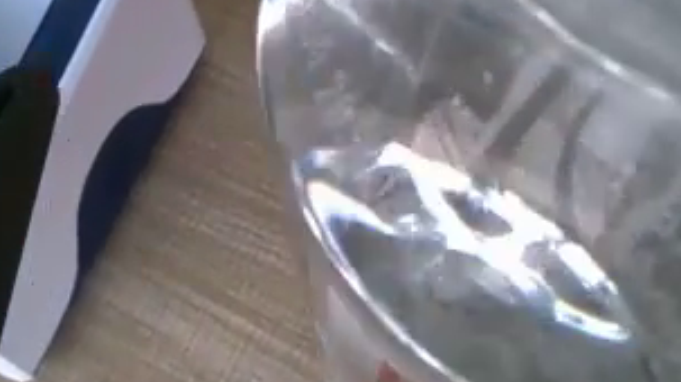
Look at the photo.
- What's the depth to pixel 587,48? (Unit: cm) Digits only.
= 23.0
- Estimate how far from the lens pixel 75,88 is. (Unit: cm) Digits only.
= 17.0
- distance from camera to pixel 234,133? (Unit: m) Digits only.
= 0.223
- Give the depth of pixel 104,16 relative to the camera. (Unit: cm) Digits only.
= 17.4
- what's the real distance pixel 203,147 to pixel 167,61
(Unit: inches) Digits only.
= 1.1
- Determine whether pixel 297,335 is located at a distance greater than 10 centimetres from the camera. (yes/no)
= Yes
